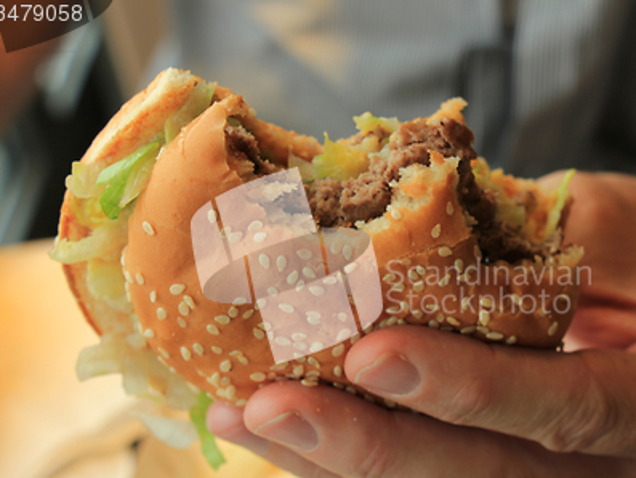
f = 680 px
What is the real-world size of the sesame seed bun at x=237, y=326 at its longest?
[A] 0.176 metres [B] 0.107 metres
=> B
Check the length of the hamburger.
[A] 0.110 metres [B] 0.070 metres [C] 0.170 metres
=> A
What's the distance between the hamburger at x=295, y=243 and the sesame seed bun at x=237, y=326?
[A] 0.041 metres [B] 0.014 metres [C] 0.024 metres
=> C
